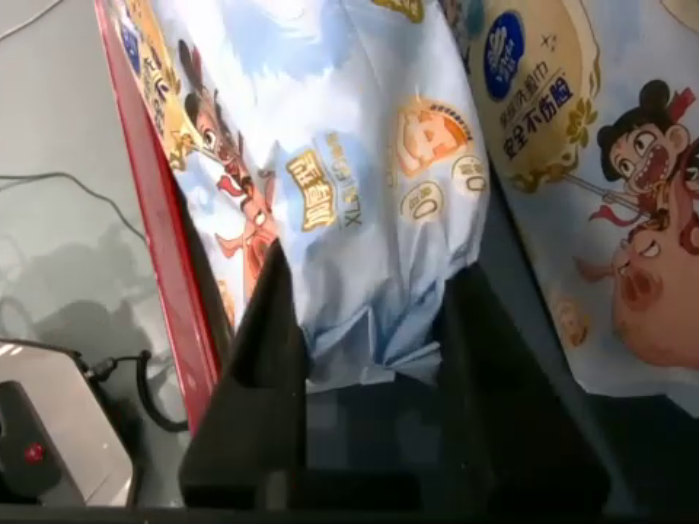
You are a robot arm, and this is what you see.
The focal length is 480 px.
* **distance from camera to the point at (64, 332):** 39 in
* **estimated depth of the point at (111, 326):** 40 in
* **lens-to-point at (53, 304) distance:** 40 in
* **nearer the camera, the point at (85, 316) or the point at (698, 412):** The point at (698, 412)
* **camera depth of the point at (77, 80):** 45 in
